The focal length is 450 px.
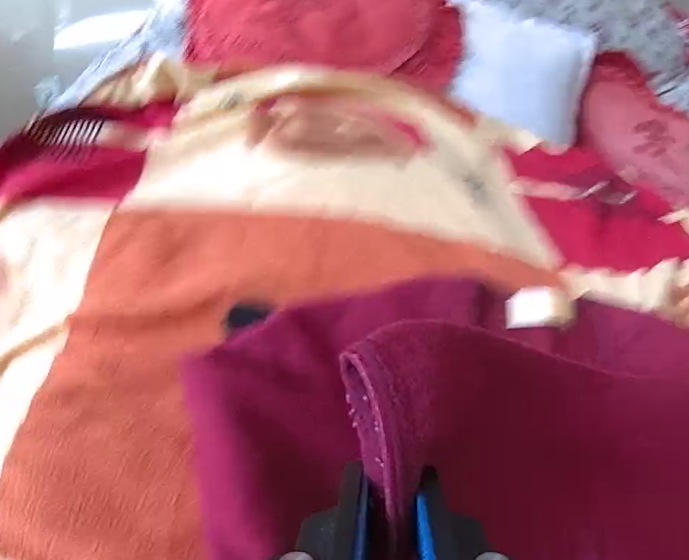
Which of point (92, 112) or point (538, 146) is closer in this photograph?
point (92, 112)

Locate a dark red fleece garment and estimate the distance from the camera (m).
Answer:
(550, 448), 0.146 m

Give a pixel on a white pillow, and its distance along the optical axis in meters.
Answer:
[521, 68], 0.641 meters

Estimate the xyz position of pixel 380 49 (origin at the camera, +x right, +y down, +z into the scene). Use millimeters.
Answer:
(45, -339, 588)

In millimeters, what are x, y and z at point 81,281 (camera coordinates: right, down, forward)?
(-162, -6, 242)

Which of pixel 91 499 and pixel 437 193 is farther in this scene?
pixel 437 193

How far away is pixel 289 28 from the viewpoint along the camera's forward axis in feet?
1.90

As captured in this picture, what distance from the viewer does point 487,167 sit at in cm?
41.0

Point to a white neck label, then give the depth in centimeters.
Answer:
(532, 307), 25.6 centimeters

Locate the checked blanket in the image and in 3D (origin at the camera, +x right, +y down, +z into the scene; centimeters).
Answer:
(259, 273), at (-4.9, -0.5, 25.7)

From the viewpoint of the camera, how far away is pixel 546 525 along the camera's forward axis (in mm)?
131

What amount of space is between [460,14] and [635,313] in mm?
590

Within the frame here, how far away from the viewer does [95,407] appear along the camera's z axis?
20.5cm

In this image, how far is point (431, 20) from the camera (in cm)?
59.4

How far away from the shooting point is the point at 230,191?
11.78 inches

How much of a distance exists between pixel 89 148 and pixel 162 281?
7.27 inches

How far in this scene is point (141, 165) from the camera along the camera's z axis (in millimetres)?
320

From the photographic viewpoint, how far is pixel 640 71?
2.427 ft

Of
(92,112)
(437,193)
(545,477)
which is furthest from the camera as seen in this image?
(92,112)

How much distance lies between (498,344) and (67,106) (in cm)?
43.0

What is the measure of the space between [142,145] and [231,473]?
0.28m
